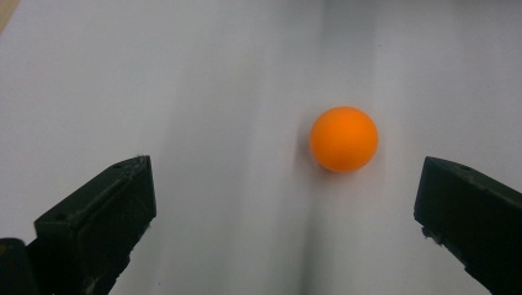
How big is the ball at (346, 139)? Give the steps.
Actual size ≈ 3.9 cm
Edges: (309, 139), (378, 139)
Size in pixels = 378 - 309 = 69 px
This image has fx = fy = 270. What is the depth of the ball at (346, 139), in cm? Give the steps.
Distance = focal length · actual size / size in pixels = 270 · 3.9 / 69 = 15.3 cm
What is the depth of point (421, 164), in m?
0.17
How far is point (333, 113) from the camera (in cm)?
15.6
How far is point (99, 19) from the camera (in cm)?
26.9
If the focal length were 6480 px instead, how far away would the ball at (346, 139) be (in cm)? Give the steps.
Distance = focal length · actual size / size in pixels = 6480 · 3.9 / 69 = 366.3 cm
